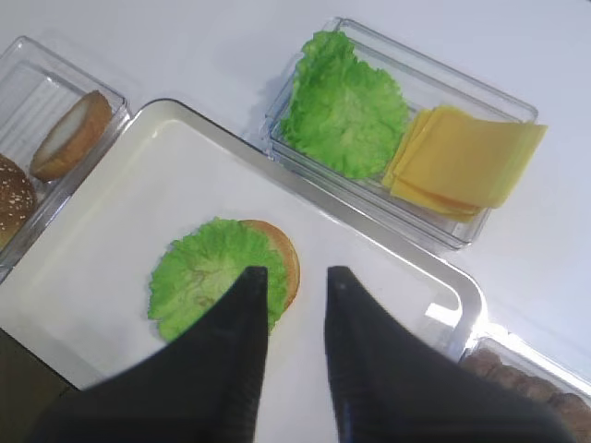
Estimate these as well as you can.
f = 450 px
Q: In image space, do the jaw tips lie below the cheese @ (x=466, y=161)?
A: yes
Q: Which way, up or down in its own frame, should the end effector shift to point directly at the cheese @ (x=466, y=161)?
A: down
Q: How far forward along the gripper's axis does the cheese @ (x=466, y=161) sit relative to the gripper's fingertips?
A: 10.3 inches
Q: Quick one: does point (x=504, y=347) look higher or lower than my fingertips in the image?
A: lower
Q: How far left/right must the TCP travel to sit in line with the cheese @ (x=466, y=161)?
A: right: 5.7 inches
